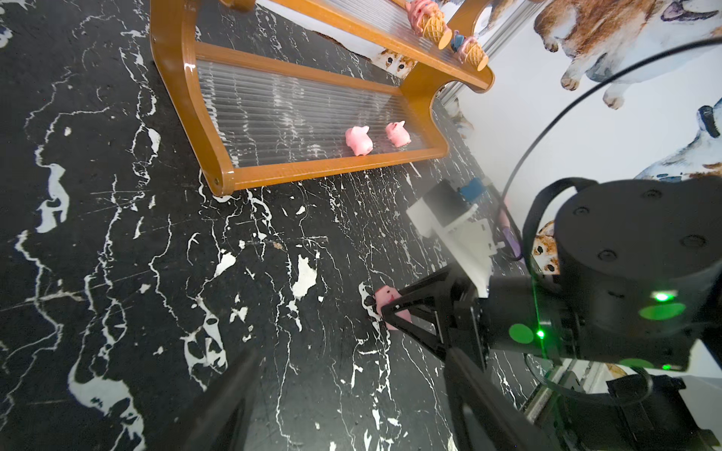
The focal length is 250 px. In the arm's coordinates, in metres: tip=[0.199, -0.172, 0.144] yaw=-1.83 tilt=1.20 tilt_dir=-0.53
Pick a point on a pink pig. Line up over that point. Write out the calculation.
Pink pig: at (359, 143)
Going straight down, the gripper lands at: (248, 392)
Error right in the picture ≈ 0.074 m
Error up in the picture ≈ 0.279 m
Picture right, in the arm's axes = (cos(yaw), sin(yaw)) = (cos(-1.83), sin(-1.83)) = (-0.256, -0.967)
Picture up, in the arm's axes = (-sin(yaw), cos(yaw)) = (0.967, -0.256)
Move = error right × picture right + error up × picture up = 0.074 × (-0.256, -0.967) + 0.279 × (0.967, -0.256) = (0.251, -0.143) m
New position = tip + move = (0.199, -0.172) + (0.251, -0.143) = (0.450, -0.315) m
Length of the move = √(0.251² + (-0.143)²) = 0.289 m
Already lined up (within 0.02 m)? 0.289 ≥ 0.02, so no
